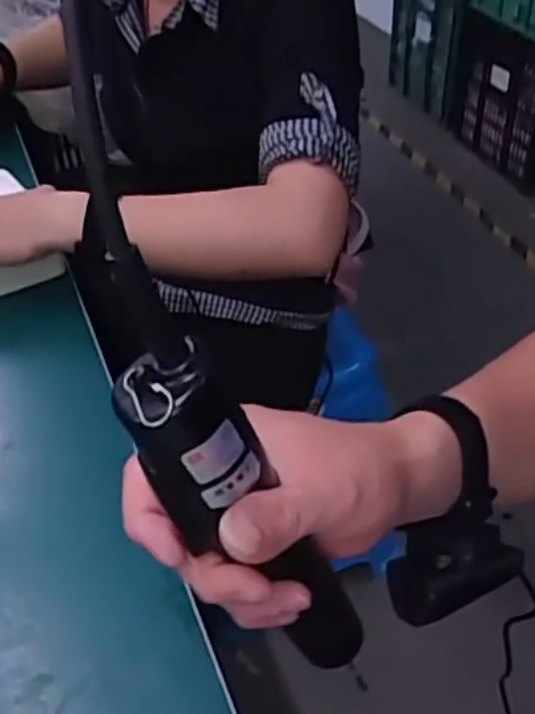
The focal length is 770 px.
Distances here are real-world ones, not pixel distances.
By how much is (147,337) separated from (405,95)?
1834 millimetres

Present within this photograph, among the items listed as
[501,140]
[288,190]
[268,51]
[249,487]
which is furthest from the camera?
[501,140]

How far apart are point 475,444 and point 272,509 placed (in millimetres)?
145

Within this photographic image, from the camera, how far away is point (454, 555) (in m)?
0.36

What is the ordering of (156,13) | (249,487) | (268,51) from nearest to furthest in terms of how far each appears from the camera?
(249,487), (268,51), (156,13)

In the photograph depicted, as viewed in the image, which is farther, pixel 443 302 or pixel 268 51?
pixel 443 302

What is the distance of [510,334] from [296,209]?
4.480 ft

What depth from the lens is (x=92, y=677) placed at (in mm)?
430

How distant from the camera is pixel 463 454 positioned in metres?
0.36

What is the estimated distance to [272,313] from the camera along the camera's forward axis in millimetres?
906

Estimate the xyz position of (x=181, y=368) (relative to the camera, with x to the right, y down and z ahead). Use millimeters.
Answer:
(-28, 4, 251)

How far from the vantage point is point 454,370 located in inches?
70.91

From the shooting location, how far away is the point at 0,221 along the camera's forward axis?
0.67m

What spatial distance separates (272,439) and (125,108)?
2.203ft

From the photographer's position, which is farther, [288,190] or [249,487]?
[288,190]

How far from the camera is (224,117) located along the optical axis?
0.90 m

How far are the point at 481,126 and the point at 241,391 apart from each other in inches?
63.75

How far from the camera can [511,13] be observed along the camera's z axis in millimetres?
2041

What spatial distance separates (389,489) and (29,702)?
25.3cm

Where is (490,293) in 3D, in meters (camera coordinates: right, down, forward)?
(0.561, -0.158, 1.946)

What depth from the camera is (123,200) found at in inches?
25.41

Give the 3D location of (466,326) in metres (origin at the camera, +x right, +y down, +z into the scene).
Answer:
(0.484, -0.072, 1.876)

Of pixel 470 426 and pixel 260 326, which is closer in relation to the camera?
pixel 470 426
